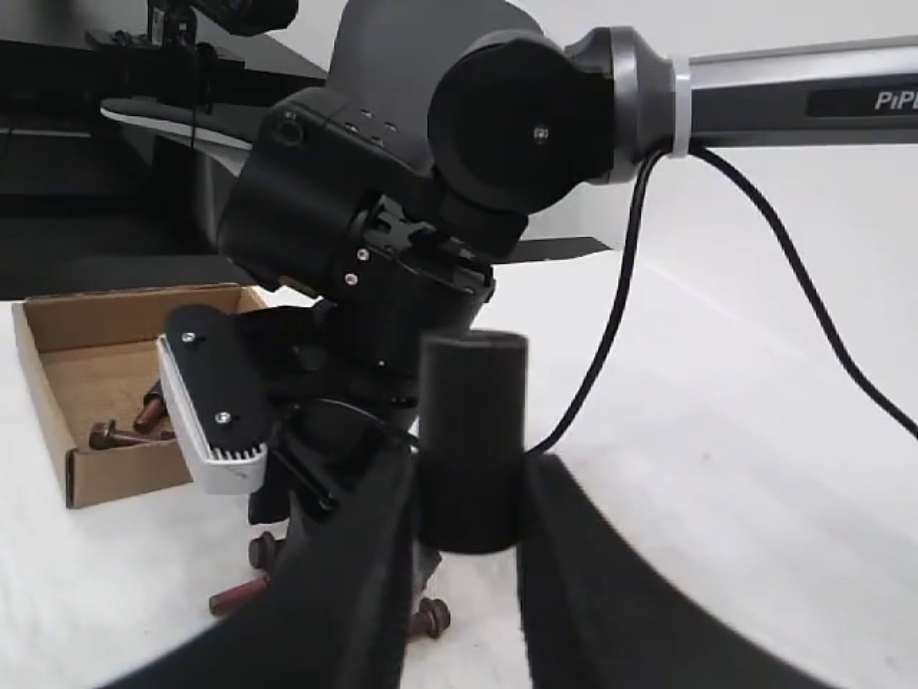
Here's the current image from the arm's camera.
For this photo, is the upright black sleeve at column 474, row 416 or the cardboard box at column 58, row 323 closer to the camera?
the upright black sleeve
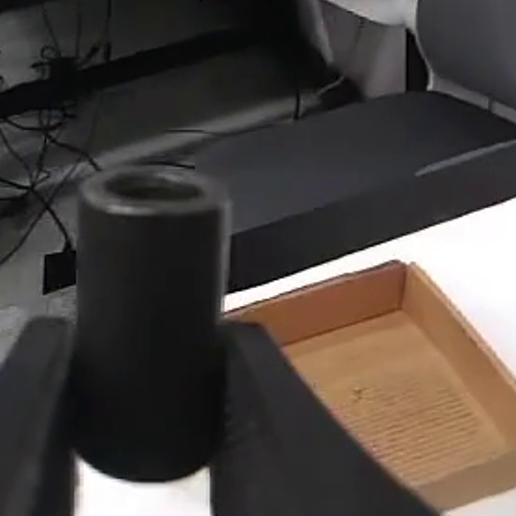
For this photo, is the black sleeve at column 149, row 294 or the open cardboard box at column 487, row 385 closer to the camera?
the black sleeve
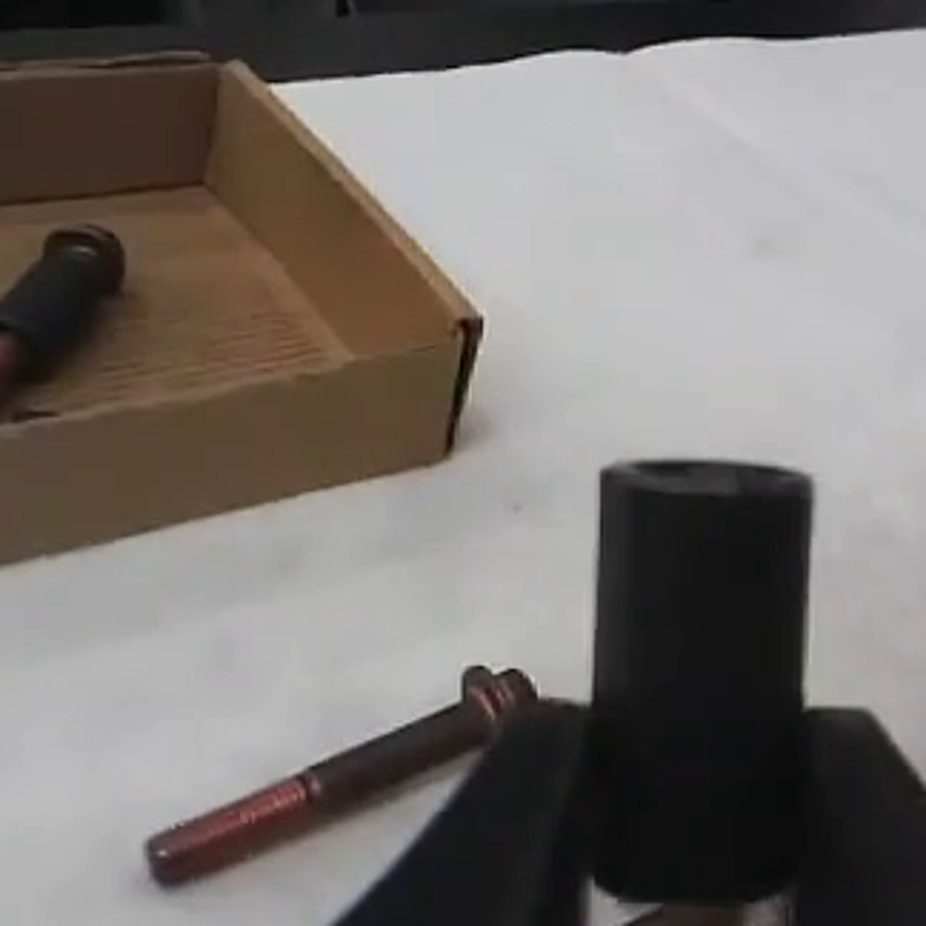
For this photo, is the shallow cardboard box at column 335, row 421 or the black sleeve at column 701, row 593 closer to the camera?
the black sleeve
